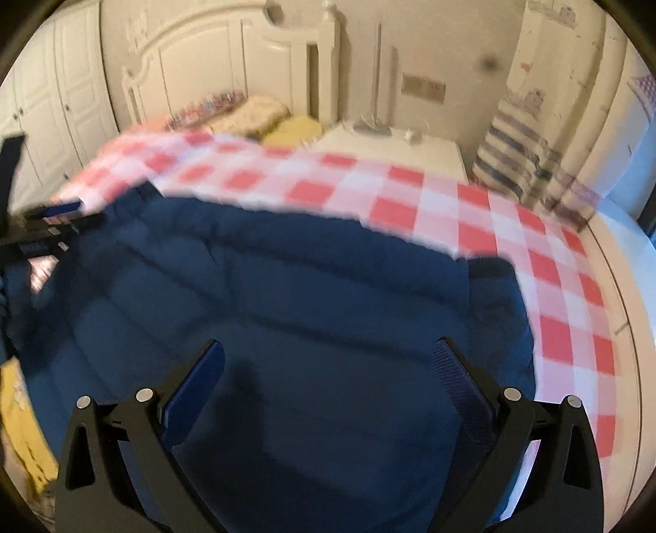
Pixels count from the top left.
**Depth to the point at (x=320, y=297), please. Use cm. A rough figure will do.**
about 16 centimetres

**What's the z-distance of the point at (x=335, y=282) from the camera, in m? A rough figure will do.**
about 0.16 metres

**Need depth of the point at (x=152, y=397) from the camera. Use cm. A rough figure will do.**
about 6 centimetres

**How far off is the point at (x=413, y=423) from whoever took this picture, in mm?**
about 108 millimetres

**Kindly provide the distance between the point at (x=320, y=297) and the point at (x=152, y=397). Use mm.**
about 112 millimetres

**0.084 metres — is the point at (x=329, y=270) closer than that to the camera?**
nope

